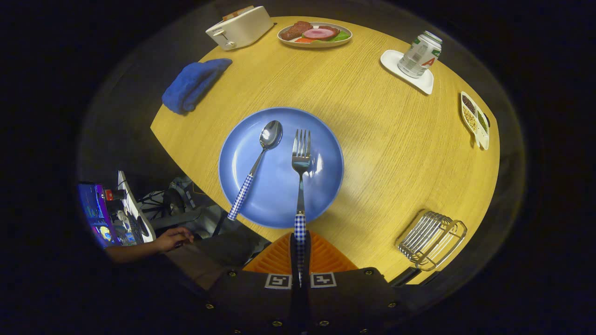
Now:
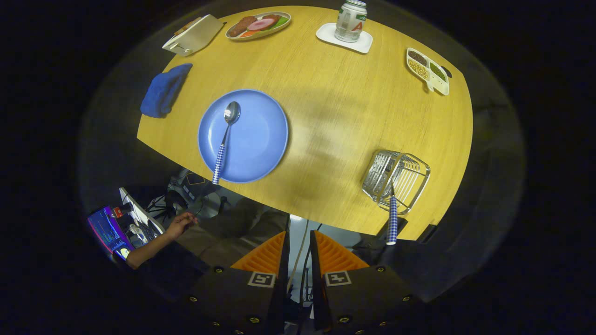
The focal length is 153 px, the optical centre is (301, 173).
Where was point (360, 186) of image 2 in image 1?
[395, 243]
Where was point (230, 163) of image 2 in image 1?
[253, 196]
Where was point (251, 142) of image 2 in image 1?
[287, 178]
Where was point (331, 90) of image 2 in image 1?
[393, 133]
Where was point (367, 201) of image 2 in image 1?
[396, 256]
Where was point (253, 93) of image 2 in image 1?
[303, 116]
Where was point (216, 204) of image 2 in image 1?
[215, 217]
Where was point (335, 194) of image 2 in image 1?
[367, 251]
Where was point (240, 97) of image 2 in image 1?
[285, 116]
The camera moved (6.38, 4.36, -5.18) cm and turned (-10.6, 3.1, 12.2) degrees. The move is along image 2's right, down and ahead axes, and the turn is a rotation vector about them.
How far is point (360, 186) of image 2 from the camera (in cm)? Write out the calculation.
Match in image 1: (395, 243)
Lens distortion: too large to triangulate
Depth ≈ 30.2 cm
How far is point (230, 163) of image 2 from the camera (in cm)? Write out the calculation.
Match in image 1: (253, 196)
Lens distortion: too large to triangulate
Depth ≈ 30.4 cm
